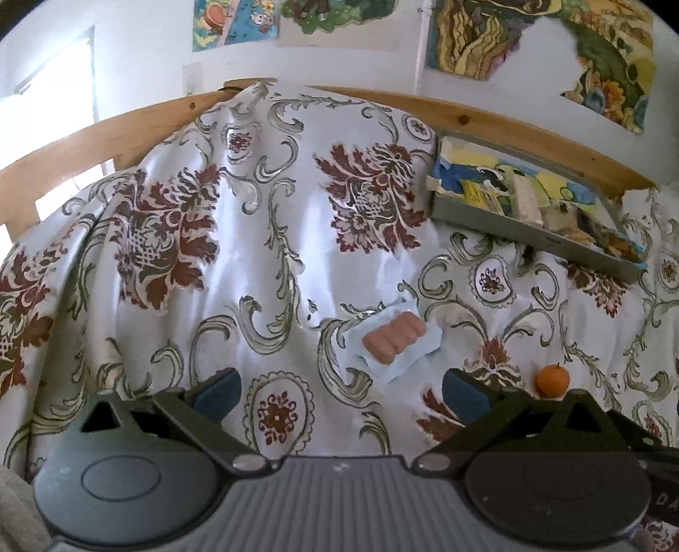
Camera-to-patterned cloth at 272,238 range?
About 31.2 centimeters from the camera.
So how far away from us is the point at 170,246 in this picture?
It's roughly 25.5 centimeters from the lens.
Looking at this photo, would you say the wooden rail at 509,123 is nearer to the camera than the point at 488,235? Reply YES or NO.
NO
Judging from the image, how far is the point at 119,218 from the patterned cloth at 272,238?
That's roughly 15.5 centimeters.
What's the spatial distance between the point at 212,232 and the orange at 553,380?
That's roughly 36.3 centimeters.
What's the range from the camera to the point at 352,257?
32.8 centimeters.
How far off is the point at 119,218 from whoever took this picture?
19.8 centimeters, roughly.
